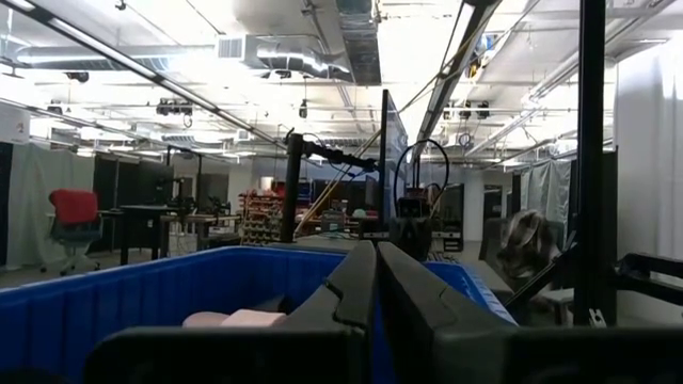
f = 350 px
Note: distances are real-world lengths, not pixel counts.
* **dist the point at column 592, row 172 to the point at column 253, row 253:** 665 mm
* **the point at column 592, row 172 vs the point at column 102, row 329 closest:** the point at column 102, row 329
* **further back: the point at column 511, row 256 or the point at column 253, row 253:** the point at column 511, row 256
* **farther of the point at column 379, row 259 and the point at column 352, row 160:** the point at column 352, row 160
